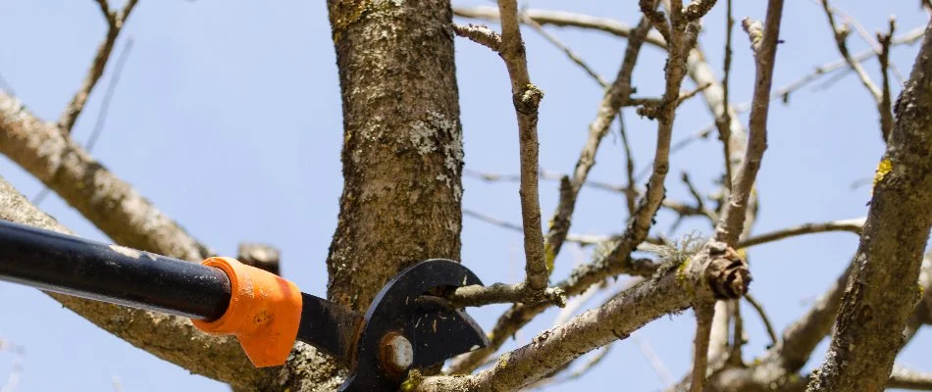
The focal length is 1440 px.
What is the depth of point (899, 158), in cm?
81.9
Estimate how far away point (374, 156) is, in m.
1.067
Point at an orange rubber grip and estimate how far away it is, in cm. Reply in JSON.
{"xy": [257, 312], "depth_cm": 88.6}
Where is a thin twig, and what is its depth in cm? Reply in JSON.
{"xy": [756, 123], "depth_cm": 98.7}
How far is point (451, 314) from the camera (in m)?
0.988
